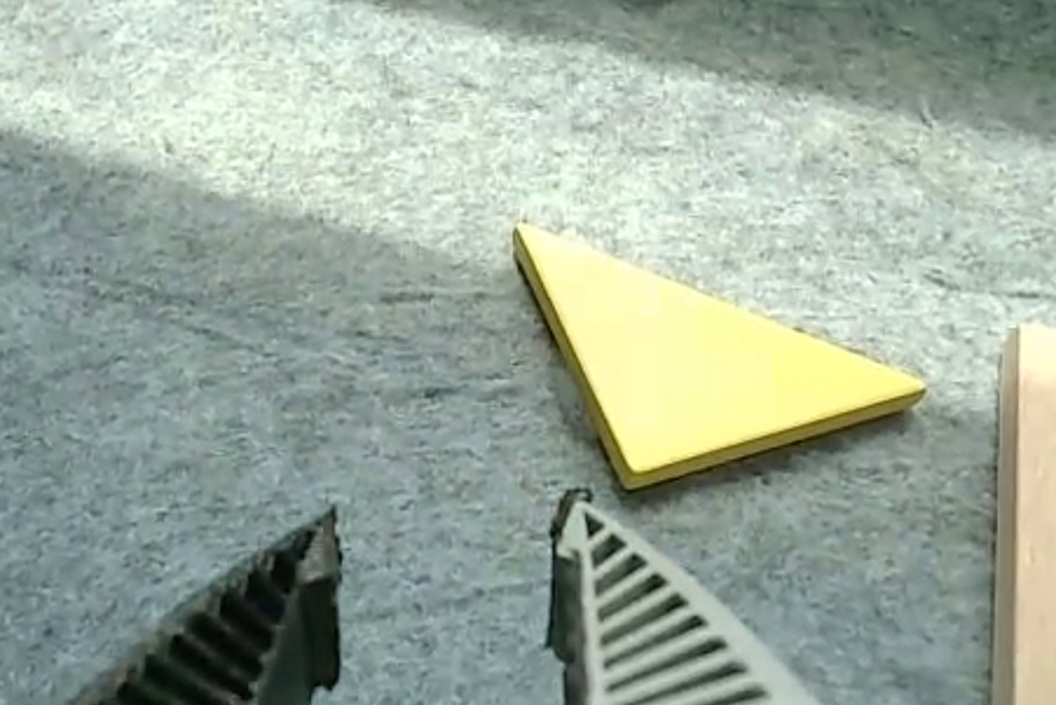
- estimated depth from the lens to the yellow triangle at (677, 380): 222 millimetres
